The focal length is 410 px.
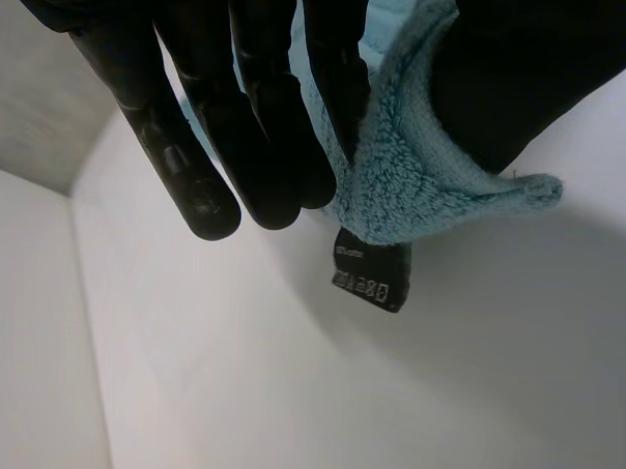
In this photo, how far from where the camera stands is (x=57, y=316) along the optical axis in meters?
0.38

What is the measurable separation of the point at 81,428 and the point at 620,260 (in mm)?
338

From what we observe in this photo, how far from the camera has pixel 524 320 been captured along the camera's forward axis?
136 mm

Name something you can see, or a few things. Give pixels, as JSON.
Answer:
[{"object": "small black label", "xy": [373, 275]}]

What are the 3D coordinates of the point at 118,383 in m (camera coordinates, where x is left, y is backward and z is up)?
(0.147, -0.309, -0.113)

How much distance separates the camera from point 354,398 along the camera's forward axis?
16.8cm

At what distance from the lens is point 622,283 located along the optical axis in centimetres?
12.4

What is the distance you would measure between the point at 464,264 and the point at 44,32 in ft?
2.15

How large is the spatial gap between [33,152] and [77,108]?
0.09m

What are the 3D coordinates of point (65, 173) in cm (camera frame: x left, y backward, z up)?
(39.3, -65.0, 9.8)

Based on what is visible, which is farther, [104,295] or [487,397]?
[104,295]

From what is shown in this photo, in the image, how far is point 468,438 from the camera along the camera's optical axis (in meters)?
0.14

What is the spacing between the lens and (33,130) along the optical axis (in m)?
0.60

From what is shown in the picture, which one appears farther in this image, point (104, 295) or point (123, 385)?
point (104, 295)

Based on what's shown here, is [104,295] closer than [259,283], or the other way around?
[259,283]

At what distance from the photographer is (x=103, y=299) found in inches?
15.41

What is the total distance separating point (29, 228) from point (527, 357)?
1.817ft

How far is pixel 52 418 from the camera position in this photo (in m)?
0.29
